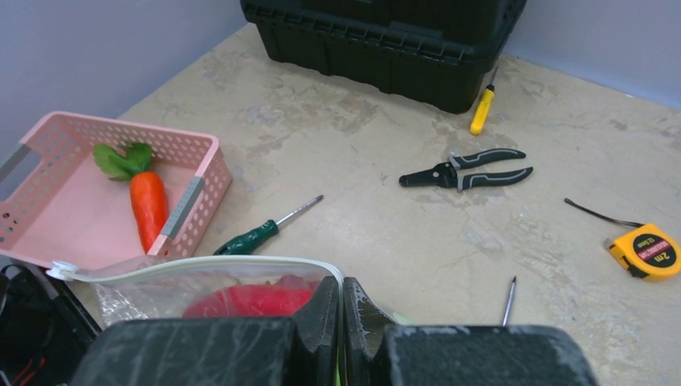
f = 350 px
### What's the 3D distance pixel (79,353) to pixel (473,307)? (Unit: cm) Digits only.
45.5

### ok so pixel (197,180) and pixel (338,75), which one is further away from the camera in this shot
pixel (338,75)

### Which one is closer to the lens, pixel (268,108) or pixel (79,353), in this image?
pixel (79,353)

